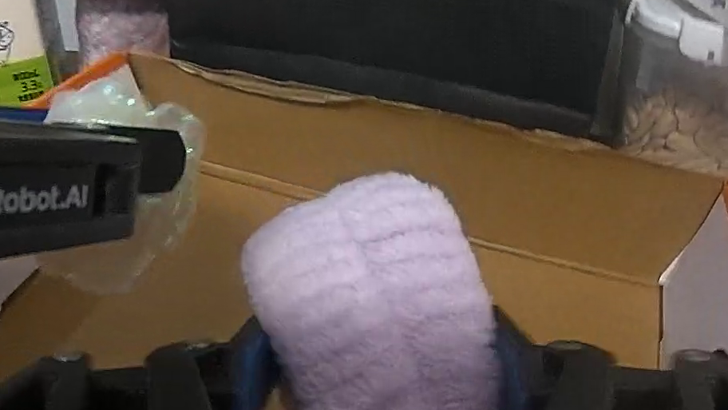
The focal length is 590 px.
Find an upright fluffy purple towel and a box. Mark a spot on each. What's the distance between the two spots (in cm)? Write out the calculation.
Upright fluffy purple towel: pixel (378, 305), depth ~ 11.2 cm
Box: pixel (539, 196), depth ~ 27.0 cm
Offset in the image plane ~ 7.6 cm
Depth offset = 27.0 - 11.2 = 15.8 cm
Total distance = sqrt(offset in the image plane**2 + depth offset**2) = sqrt(7.6**2 + 15.8**2) = 17.5 cm
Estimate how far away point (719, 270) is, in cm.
21.4
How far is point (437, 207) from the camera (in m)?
0.135
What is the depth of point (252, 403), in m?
0.095
